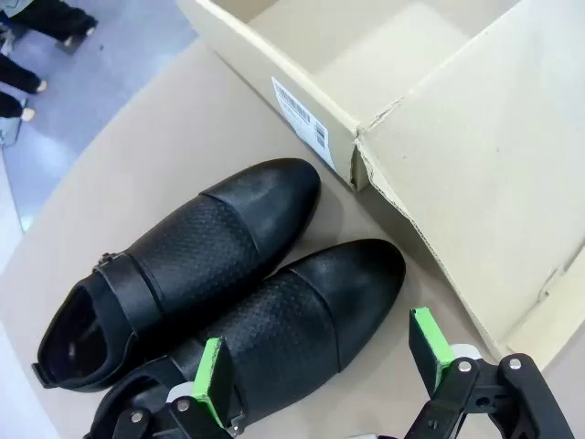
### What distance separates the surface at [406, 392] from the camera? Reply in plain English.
Looks like 237 millimeters.

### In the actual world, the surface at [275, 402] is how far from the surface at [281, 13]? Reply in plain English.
Roughly 349 millimeters in a straight line.

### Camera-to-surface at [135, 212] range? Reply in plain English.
296 millimeters from the camera.

